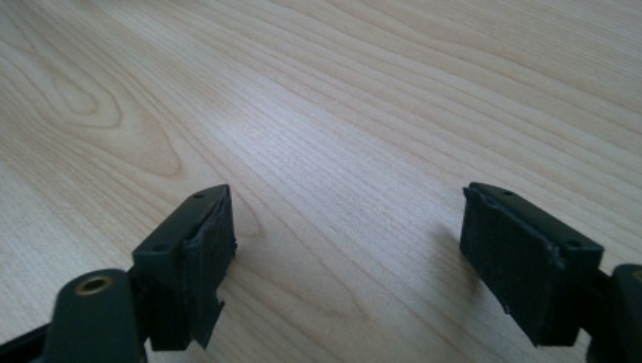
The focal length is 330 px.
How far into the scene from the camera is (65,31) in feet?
0.541

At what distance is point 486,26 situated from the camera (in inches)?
6.48

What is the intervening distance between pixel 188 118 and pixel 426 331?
0.118m

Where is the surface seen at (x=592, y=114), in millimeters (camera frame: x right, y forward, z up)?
(113, 136, 28)

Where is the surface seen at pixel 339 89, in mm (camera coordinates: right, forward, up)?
(8, 143, 40)

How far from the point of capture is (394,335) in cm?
9.6

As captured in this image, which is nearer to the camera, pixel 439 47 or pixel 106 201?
pixel 106 201

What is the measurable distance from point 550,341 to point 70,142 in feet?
0.543

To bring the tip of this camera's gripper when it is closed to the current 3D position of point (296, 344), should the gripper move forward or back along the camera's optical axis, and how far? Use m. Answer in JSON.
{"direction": "back", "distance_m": 0.018}

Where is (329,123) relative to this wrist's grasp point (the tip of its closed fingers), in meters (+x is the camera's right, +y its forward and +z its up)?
(-0.005, 0.022, 0.030)

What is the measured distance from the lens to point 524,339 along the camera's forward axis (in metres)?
0.096

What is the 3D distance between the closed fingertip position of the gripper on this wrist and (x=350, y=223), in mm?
8

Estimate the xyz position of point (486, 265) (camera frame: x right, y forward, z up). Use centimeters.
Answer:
(4.1, 8.1, -2.1)

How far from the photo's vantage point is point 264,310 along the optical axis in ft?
0.324

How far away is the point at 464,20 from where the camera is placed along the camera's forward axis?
16.7cm

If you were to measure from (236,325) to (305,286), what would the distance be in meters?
0.023

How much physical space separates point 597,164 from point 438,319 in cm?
8.9

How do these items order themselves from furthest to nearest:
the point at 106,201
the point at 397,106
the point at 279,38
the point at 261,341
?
1. the point at 279,38
2. the point at 397,106
3. the point at 106,201
4. the point at 261,341

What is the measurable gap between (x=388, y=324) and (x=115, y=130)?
0.126 m

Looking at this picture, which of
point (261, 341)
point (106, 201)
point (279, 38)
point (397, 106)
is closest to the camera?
point (261, 341)

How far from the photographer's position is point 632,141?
12.9 centimetres

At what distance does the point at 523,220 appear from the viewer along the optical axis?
0.226 feet

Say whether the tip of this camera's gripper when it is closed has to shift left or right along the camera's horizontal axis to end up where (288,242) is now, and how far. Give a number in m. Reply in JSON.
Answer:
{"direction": "left", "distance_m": 0.019}

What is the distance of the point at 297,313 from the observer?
0.099 meters

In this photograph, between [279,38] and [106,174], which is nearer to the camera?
[106,174]

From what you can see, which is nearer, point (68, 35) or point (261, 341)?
point (261, 341)

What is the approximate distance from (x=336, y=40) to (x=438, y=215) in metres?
0.098
